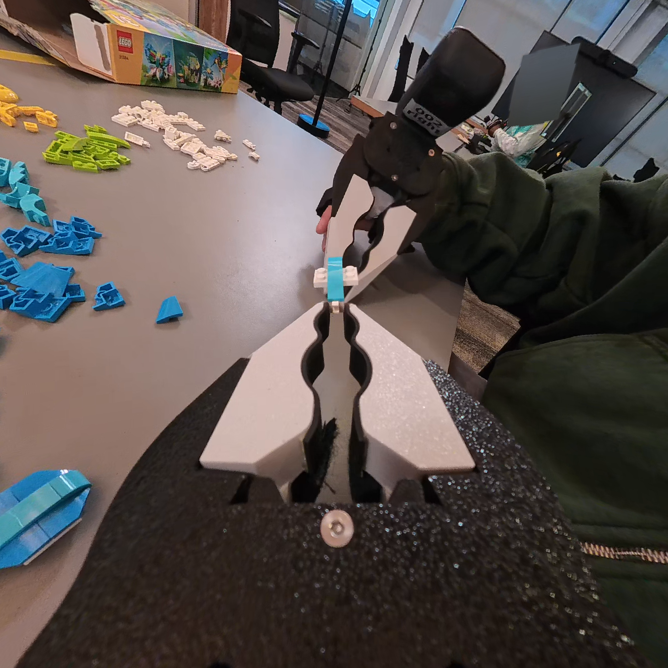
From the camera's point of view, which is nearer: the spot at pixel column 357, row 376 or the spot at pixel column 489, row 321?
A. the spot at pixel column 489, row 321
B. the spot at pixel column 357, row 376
B
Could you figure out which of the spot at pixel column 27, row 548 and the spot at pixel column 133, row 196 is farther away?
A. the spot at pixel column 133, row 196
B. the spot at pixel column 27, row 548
A
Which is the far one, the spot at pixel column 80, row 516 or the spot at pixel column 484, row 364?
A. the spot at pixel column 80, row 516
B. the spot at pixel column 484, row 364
B
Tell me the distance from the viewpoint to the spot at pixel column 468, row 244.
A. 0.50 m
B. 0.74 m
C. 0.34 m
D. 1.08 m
C
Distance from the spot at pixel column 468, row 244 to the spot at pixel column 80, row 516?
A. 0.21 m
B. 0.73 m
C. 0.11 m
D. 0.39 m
D
